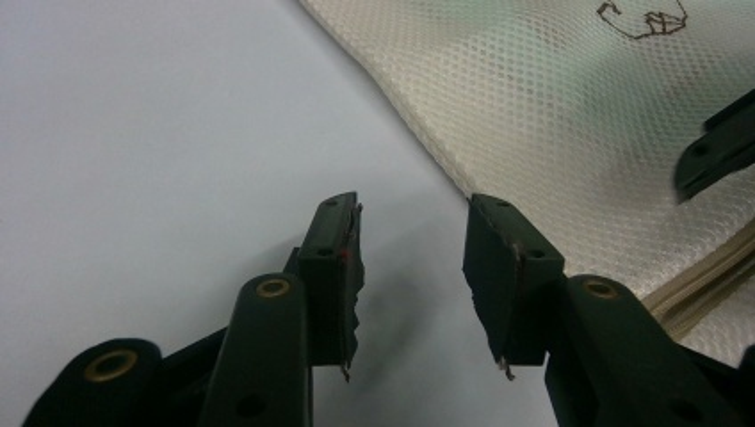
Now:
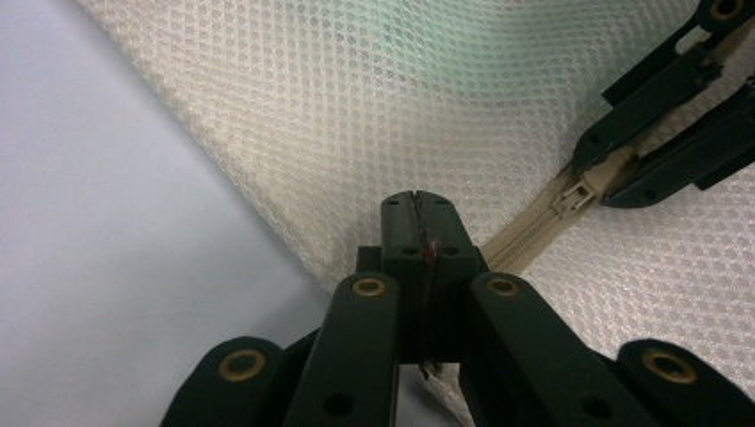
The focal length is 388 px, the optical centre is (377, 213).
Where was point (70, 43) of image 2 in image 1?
[327, 69]
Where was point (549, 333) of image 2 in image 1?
on the gripper
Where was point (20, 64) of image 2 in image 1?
[293, 80]
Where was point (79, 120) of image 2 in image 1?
[335, 126]
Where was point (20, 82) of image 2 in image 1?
[293, 92]
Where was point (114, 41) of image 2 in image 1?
[364, 73]
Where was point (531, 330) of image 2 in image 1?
on the gripper
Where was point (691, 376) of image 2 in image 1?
on the gripper
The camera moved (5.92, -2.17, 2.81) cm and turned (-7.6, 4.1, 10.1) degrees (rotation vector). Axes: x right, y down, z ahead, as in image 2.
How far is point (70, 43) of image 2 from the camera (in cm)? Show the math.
Same point in image 1: (327, 69)
Lens distortion: small
Corrected for the turn = (327, 69) rotated by (7.6, -4.1, -10.1) degrees = (263, 19)
Parallax in x = 263 − 70 = 193 px
Pixels from centre = 263 − 377 = -114 px
Depth = (focal length × move right − pixels from centre × move ahead) / parallax = (388 × 5.92 − (-114) × 2.81) / 193 = (2296.96 − (-320.34)) / 193 = 2617.3 / 193 = 13.6 cm
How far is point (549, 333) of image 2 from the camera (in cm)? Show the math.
Same point in image 1: it moves with the camera, so can't triangulate
Depth by eye ≈ 5.7 cm
